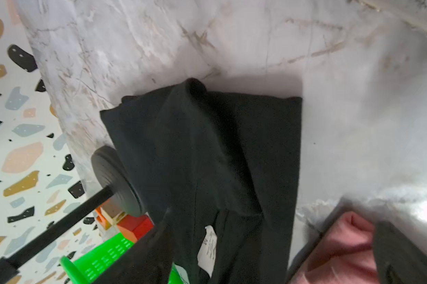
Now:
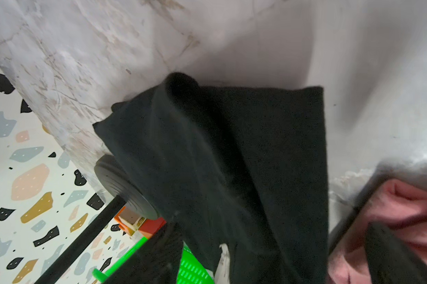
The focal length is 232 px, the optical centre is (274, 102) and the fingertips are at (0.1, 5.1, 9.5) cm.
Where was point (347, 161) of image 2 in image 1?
[318, 190]
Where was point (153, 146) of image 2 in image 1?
[153, 138]
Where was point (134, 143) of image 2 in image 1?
[137, 133]
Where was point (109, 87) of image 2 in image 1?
[131, 88]
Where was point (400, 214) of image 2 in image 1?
[352, 241]
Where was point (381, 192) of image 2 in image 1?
[340, 221]
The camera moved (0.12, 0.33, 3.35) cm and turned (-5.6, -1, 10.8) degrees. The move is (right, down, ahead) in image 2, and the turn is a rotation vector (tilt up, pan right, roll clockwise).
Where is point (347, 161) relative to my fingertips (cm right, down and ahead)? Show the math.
In image 1: (318, 190)
Lens distortion: small
Without the rotation = (318, 190) rotated by (5.6, 1, -10.8) degrees = (334, 156)
Parallax in x = 334 − 347 = -13 px
Pixels from centre = 334 − 274 = 60 px
Depth = (focal length × move right − pixels from centre × move ahead) ÷ parallax = (232 × 0.12 − 60 × 3.35) ÷ (-13) = (27.84 − 201) ÷ (-13) = -173.16 ÷ (-13) = 13.3 cm
Right of the camera ≈ 4.2 cm
Down from the camera ≈ 3.2 cm
Offset = (right, down, depth) − fingertips = (4.2, 3.2, 13.3) − (0.1, 5.1, 9.5) = (4.1, -1.9, 3.8) cm
If I closed now, would that point be between the fingertips? no
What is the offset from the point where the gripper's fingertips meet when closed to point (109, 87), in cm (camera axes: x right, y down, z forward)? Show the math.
In image 1: (131, 88)
Lens distortion: small
Without the rotation = (131, 88) rotated by (5.6, 1, -10.8) degrees = (134, 92)
Parallax in x = 134 − 109 = 25 px
Pixels from centre = 134 − 274 = -140 px
Depth = (focal length × move right − pixels from centre × move ahead) ÷ parallax = (232 × 0.12 − (-140) × 3.35) ÷ 25 = (27.84 − (-469)) ÷ 25 = 496.84 ÷ 25 = 19.9 cm
Right of the camera = (x − centre x) × depth ÷ focal length = (109 − 274) × 19.9 ÷ 232 = -14.2 cm
Down from the camera = (y − centre y) × depth ÷ focal length = (87 − 102) × 19.9 ÷ 232 = -1.3 cm
Offset = (right, down, depth) − fingertips = (-14.2, -1.3, 19.9) − (0.1, 5.1, 9.5) = (-14.3, -6.4, 10.4) cm
If I closed now, would that point be between the fingertips? no
